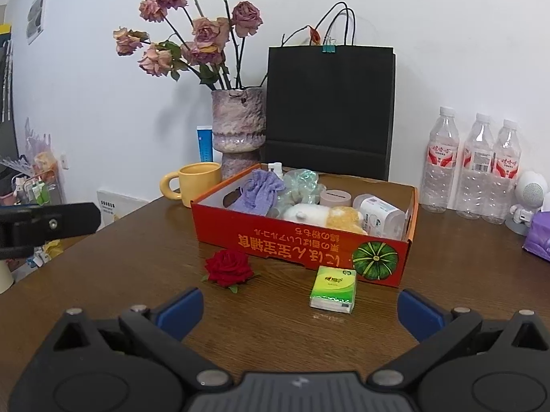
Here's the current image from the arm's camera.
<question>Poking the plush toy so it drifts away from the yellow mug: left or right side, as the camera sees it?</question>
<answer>Left.</answer>
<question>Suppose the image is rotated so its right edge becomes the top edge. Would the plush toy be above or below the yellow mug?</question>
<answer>Above.</answer>
